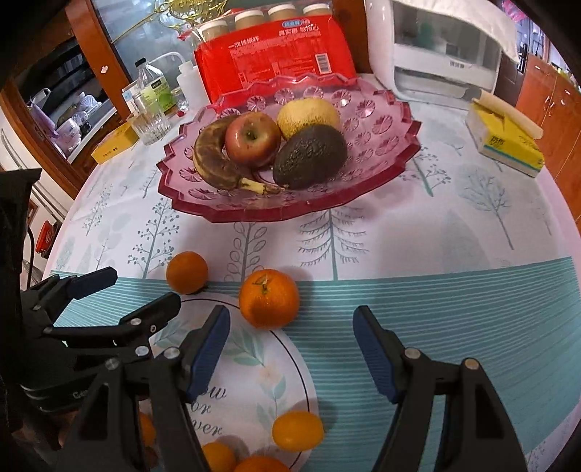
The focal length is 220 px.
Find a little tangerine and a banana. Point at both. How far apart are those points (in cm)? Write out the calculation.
Little tangerine: pixel (269, 300), depth: about 14.5 cm
Banana: pixel (214, 167), depth: about 19.7 cm
Difference across the image: about 12.9 cm
Depth difference = 19.7 - 14.5 = 5.2 cm
Total distance = sqrt(difference across the image^2 + depth difference^2) = sqrt(12.9^2 + 5.2^2) = 13.9 cm
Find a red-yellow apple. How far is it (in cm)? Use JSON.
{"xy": [253, 136], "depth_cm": 21.1}
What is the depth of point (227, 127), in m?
0.23
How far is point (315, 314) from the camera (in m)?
0.17
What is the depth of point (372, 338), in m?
0.09
